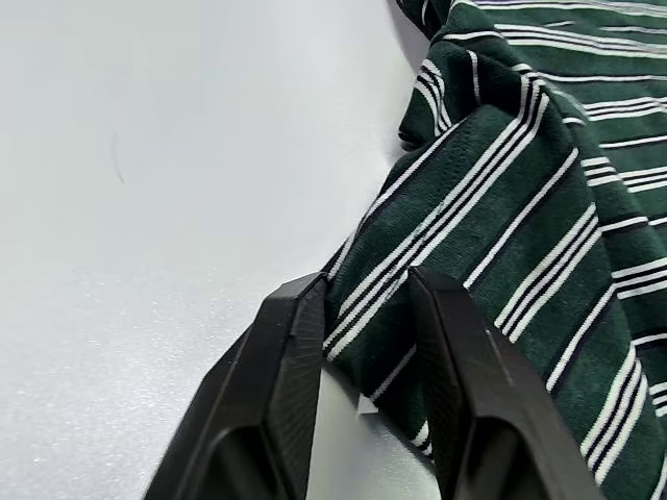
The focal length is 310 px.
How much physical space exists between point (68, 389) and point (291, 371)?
0.223 ft

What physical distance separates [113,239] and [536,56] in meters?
0.189

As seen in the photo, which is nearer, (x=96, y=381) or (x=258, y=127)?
(x=96, y=381)

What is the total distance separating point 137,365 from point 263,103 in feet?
0.332

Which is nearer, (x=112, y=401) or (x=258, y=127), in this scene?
(x=112, y=401)

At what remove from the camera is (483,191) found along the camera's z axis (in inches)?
4.21

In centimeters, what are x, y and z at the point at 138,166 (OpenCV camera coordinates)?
(-6.9, -3.4, 10.6)

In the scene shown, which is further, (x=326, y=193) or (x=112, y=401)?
(x=326, y=193)

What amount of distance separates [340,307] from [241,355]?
0.041m

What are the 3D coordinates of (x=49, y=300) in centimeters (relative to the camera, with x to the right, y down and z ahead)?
(-8.3, 0.9, 8.9)

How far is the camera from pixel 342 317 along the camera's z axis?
97 millimetres

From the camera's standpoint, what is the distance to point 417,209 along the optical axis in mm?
104

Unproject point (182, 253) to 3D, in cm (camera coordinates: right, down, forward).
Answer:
(-5.1, -0.4, 10.0)

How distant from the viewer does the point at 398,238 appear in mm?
101

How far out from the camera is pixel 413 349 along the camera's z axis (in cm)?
9.3

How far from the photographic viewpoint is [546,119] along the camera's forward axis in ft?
0.372

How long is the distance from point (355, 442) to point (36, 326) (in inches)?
3.76

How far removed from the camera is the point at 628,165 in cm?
13.7

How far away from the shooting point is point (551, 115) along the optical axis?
4.44 inches

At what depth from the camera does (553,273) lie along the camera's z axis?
105 mm

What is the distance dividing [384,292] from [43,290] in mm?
99
